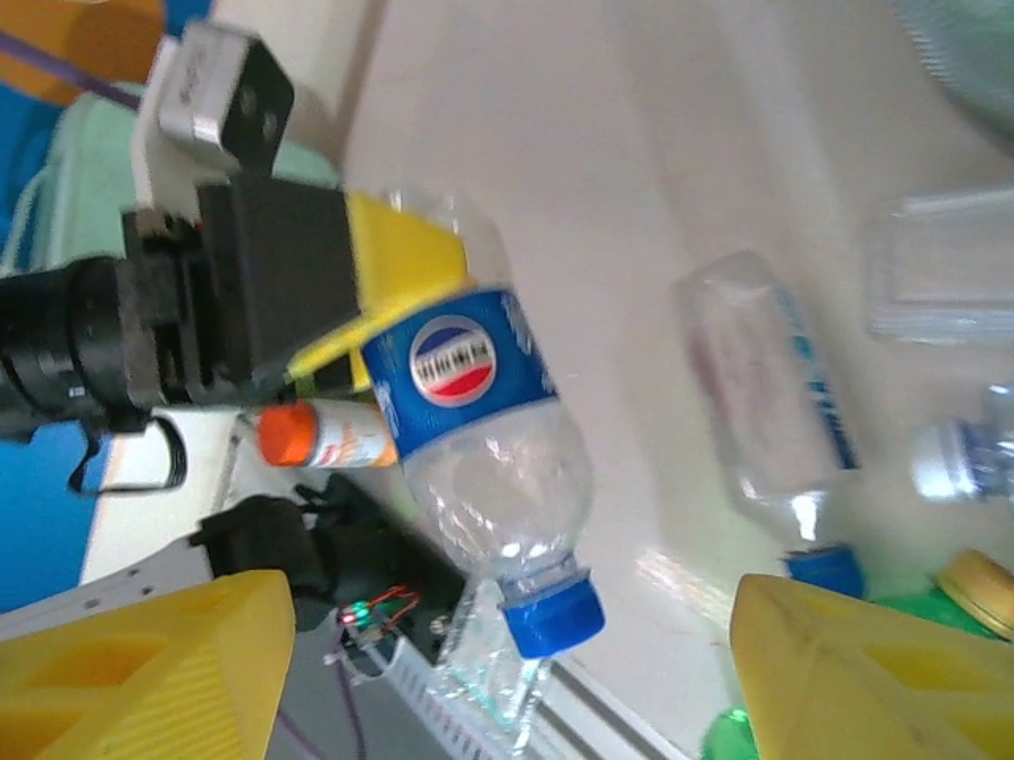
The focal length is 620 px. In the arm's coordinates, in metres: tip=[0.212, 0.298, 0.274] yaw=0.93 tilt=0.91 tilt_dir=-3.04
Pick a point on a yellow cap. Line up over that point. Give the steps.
Yellow cap: pixel (973, 578)
Going straight down, the gripper lands at: (880, 519)
Error right in the image ≈ 0.037 m
Error up in the image ≈ -0.017 m
Image right, in the arm's axes = (cos(yaw), sin(yaw)) = (cos(0.93), sin(0.93)) = (0.598, 0.802)
Image up, in the arm's axes = (-sin(yaw), cos(yaw)) = (-0.802, 0.598)
Move = error right × image right + error up × image up = 0.037 × (0.598, 0.802) + (-0.017) × (-0.802, 0.598) = (0.036, 0.020) m
Target = tip + move = (0.212, 0.298) + (0.036, 0.020) = (0.248, 0.318) m
Length of the move = √(0.036² + 0.020²) = 0.041 m
Lined up before moving (within 0.02 m)? 0.041 ≥ 0.02, so no
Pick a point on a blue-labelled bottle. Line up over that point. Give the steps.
Blue-labelled bottle: pixel (487, 439)
Going straight down, the gripper lands at: (880, 519)
Error right in the image ≈ -0.063 m
Error up in the image ≈ 0.031 m
Image right, in the arm's axes = (cos(yaw), sin(yaw)) = (cos(0.93), sin(0.93)) = (0.598, 0.802)
Image up, in the arm's axes = (-sin(yaw), cos(yaw)) = (-0.802, 0.598)
Move = error right × image right + error up × image up = -0.063 × (0.598, 0.802) + 0.031 × (-0.802, 0.598) = (-0.063, -0.032) m
Target = tip + move = (0.212, 0.298) + (-0.063, -0.032) = (0.149, 0.266) m
Length of the move = √((-0.063)² + (-0.032)²) = 0.071 m
Lined up before moving (within 0.02 m)? 0.071 ≥ 0.02, so no
